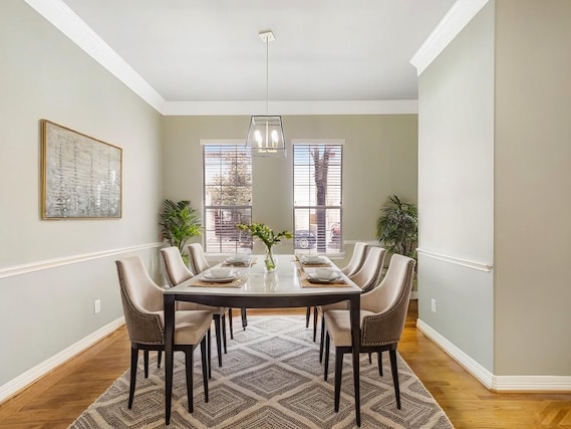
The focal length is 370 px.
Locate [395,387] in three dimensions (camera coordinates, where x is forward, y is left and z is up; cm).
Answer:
(231, -69, -108)

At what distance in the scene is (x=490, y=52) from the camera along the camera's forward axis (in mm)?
2663

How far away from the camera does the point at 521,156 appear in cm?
259

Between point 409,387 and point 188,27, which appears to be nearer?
point 409,387

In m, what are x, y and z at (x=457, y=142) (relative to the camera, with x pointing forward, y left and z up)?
(3.17, -1.47, 0.62)

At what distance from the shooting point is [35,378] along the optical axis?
2716 mm

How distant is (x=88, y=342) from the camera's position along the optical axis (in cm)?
345

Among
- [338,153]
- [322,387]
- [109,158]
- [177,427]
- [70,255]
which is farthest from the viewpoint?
[338,153]

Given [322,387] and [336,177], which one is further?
[336,177]

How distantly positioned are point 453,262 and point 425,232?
2.34 feet

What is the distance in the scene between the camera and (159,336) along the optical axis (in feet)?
7.27

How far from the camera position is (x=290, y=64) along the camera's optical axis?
4.13 metres

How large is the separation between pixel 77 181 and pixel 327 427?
283 centimetres

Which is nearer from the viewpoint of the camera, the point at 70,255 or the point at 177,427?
the point at 177,427

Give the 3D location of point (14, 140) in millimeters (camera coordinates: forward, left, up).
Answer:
(2539, 1880, 515)

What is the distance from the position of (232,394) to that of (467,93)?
2912 millimetres

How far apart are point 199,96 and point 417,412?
4656 mm

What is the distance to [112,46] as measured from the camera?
367cm

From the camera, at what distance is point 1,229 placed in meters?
2.42

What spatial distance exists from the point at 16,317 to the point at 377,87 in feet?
15.1

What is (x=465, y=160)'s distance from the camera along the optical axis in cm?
303

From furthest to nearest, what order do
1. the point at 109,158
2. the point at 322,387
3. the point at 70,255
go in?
the point at 109,158 > the point at 70,255 > the point at 322,387

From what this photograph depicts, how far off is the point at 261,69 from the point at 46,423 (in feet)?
12.3
